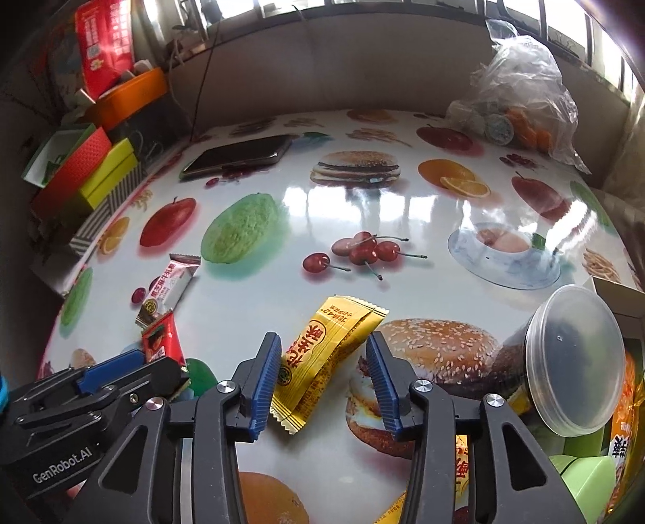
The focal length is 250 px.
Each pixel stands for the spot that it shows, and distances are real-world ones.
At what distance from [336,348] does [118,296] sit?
0.233m

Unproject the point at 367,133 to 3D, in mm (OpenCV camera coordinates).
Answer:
(64, -195, 299)

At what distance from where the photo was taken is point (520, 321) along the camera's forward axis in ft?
0.407

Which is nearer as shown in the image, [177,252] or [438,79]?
[177,252]

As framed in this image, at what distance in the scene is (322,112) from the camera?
0.378 m

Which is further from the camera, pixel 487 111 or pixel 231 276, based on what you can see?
pixel 487 111

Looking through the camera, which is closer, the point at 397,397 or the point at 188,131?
the point at 397,397

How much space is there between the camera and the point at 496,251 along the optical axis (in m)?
0.158

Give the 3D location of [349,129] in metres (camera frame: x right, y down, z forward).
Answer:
(0.040, -0.207, 0.312)

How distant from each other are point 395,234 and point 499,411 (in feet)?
0.485

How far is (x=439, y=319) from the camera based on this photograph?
0.454 ft

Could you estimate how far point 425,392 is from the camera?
0.229 ft

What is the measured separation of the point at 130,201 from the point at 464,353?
492mm

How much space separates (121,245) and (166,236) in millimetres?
91

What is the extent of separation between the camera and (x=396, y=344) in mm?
135

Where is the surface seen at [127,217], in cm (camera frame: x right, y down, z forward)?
(-29.6, -8.7, 28.7)

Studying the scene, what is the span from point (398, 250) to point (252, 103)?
1.502 feet

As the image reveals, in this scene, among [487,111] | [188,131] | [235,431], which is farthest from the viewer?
[188,131]

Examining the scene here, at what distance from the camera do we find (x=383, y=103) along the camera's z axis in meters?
0.371

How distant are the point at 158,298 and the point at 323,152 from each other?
240 millimetres

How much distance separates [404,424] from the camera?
6.2cm

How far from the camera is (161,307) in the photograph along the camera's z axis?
15.8 centimetres

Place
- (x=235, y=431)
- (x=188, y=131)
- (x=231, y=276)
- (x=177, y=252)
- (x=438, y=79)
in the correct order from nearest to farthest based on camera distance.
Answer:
(x=235, y=431)
(x=231, y=276)
(x=177, y=252)
(x=438, y=79)
(x=188, y=131)
